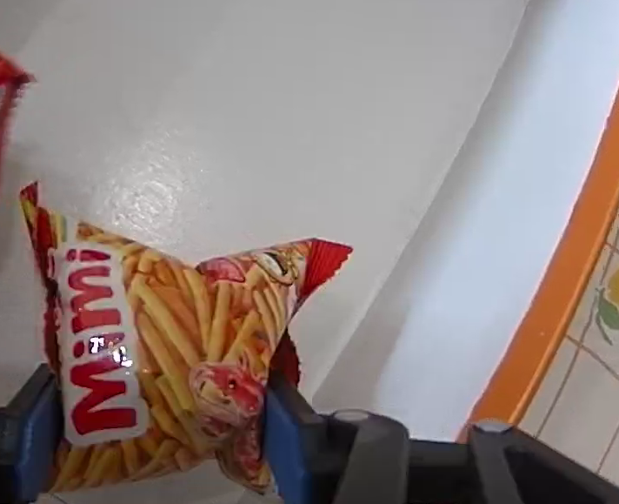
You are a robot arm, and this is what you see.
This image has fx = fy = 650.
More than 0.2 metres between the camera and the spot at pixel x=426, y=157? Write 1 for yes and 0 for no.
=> 1
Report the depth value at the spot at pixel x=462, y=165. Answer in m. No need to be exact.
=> Roughly 0.26 metres from the viewpoint.
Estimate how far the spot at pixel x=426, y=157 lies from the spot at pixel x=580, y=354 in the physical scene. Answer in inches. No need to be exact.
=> ~5 inches
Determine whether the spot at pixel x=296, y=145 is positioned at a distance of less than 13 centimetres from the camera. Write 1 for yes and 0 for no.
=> 0
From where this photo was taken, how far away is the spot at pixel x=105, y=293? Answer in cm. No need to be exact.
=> About 13 centimetres.
